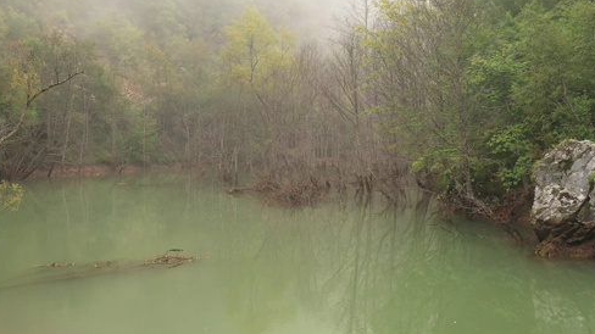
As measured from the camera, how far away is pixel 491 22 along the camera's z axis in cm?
2003

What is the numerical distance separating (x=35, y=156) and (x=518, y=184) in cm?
2670

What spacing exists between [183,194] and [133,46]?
36930 millimetres

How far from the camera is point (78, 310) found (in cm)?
924

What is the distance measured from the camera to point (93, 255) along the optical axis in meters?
13.4

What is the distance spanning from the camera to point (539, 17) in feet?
47.3

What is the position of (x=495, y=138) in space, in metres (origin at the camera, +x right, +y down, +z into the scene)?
(5.79, -0.84, 15.04)

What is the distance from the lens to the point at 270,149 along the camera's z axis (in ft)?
96.5

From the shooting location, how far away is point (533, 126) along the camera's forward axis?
14582 mm

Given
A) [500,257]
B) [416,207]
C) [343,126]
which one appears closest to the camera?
[500,257]

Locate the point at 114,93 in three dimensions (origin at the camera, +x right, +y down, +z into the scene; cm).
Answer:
(-1430, -576, 4016)

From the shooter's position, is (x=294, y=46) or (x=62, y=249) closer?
(x=62, y=249)

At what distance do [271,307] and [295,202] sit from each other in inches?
481

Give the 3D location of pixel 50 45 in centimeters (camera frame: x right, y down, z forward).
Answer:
(-1705, -839, 3548)

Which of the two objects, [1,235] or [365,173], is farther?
[365,173]

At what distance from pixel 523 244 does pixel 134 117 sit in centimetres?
3404

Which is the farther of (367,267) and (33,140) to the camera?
(33,140)

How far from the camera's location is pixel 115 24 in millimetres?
61937

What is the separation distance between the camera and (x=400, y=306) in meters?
10.2

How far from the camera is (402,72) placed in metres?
19.2

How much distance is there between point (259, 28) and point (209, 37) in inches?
1255

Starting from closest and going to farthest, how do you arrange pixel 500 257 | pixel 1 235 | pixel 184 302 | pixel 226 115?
pixel 184 302
pixel 500 257
pixel 1 235
pixel 226 115

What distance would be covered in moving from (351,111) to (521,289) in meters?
14.6
